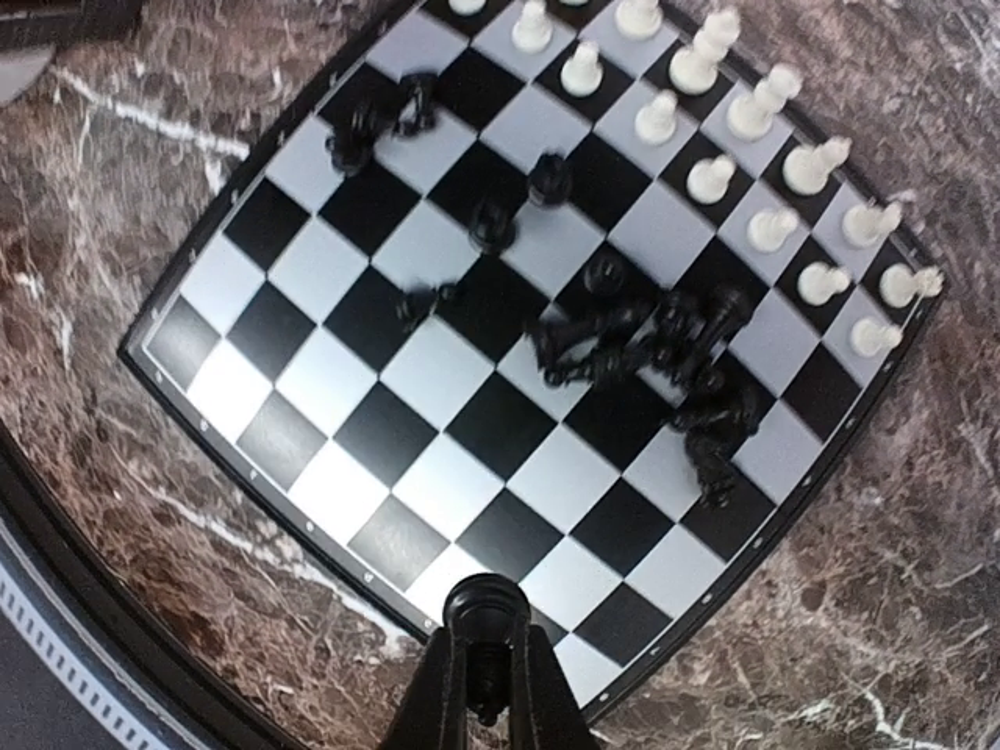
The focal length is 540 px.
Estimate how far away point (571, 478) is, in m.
0.200
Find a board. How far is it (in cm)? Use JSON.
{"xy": [417, 457], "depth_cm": 20.2}
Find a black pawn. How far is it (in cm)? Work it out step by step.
Location: (550, 180)
Endpoints: (528, 179), (571, 179)
Apparent size = 571 - 528 = 43 px
Actual size ~ 1.6 cm
Depth = focal length * actual size / apparent size = 540 * 1.6 / 43 = 20.1 cm
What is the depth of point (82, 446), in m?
0.230
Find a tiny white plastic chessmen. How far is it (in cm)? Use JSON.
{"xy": [821, 282], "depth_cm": 18.1}
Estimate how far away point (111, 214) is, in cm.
22.3
